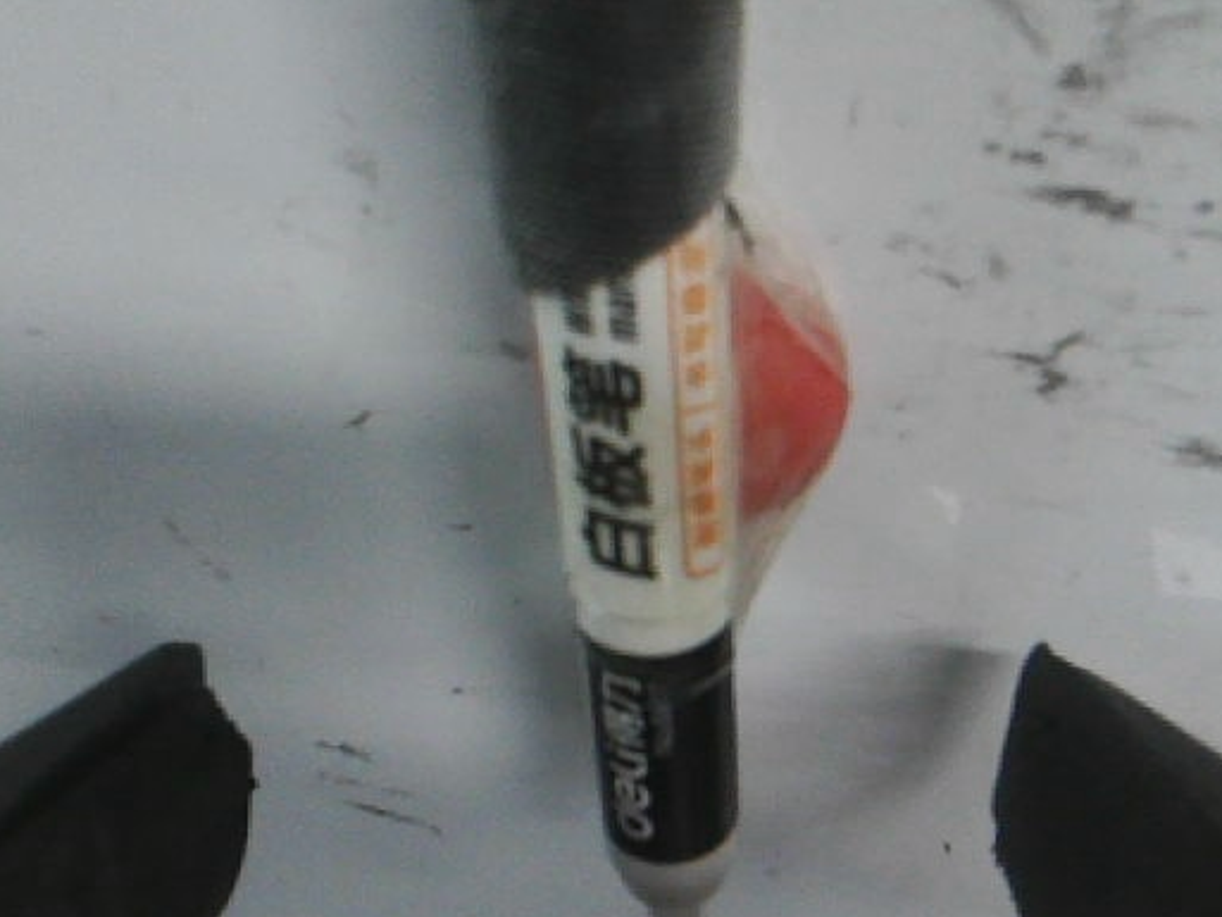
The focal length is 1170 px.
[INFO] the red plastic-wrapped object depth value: 10 centimeters.
